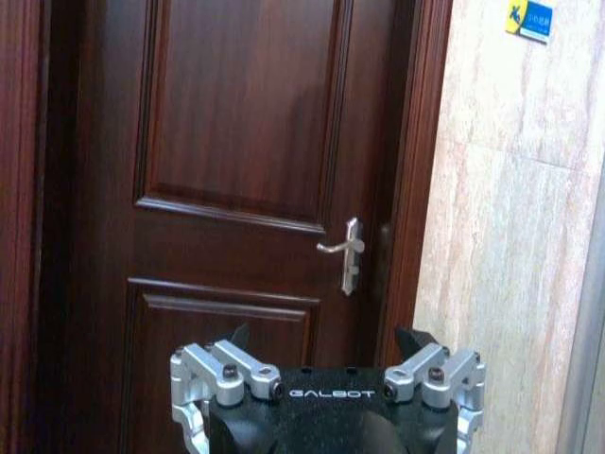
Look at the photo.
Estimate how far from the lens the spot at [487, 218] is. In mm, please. I'd estimate 787 millimetres.
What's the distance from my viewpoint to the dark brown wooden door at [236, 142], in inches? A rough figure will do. Close to 30 inches.
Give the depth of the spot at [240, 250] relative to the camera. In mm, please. Depth: 780 millimetres.
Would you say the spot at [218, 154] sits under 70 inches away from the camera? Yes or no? Yes.
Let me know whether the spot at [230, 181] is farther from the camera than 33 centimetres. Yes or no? Yes.
